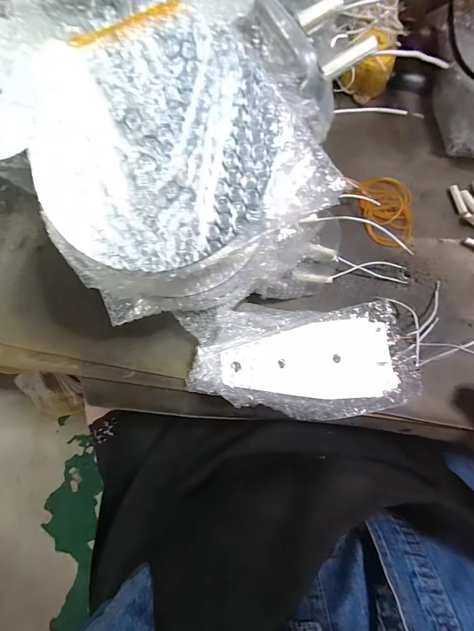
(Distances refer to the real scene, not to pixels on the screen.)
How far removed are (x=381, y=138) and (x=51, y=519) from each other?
1238 mm

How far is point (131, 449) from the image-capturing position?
0.41 m

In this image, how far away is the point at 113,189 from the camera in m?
0.15

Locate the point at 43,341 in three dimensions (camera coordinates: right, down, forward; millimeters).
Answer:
(-186, 25, 287)

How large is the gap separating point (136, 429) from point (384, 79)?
539mm

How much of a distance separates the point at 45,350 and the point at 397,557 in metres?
0.32

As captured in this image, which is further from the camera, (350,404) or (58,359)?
(58,359)

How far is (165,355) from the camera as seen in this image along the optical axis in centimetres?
28.5

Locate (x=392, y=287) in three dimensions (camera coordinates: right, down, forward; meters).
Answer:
(0.157, -0.028, 0.300)

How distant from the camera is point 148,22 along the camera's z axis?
5.36 inches

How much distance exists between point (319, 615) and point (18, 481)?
1121mm

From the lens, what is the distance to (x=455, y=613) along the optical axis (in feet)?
0.52

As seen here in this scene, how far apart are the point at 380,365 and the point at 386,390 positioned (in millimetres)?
20

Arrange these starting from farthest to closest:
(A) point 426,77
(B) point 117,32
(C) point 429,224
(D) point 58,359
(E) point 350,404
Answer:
(A) point 426,77, (C) point 429,224, (D) point 58,359, (E) point 350,404, (B) point 117,32

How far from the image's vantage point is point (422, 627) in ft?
0.50

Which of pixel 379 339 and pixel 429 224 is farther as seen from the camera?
pixel 429 224

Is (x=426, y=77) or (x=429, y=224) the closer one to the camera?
(x=429, y=224)

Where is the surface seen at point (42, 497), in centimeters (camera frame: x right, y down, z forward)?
(-60.0, 56.2, 92.0)

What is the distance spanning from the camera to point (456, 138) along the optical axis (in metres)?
0.33

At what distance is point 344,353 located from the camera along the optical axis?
0.25 meters

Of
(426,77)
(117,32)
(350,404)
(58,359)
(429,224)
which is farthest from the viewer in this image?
(426,77)

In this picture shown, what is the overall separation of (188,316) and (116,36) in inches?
7.12

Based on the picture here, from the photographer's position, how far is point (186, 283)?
18.2 centimetres
